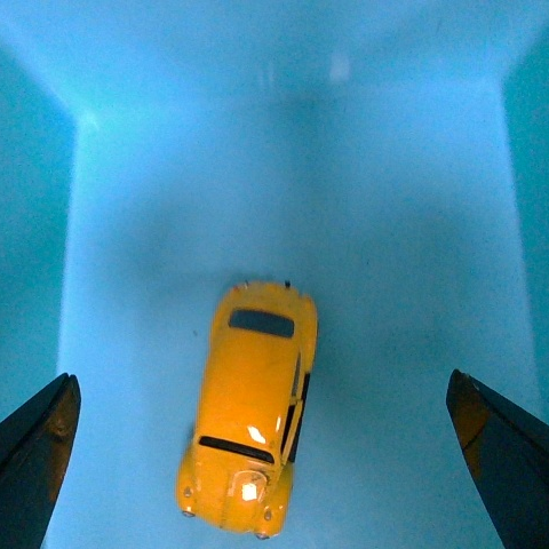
Question: the yellow beetle toy at (251, 406) less than 3.2 centimetres from the end effector fingertips
Answer yes or no.
Answer: no

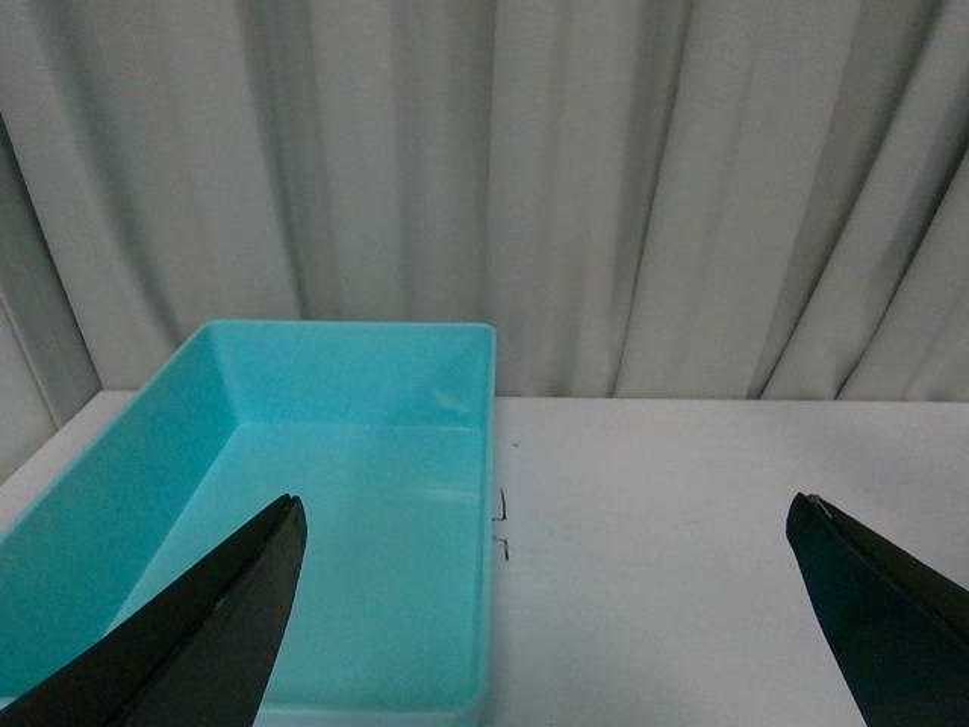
Question: the teal box at (488, 455) less than 10 centimetres from the end effector fingertips
Answer yes or no.
Answer: no

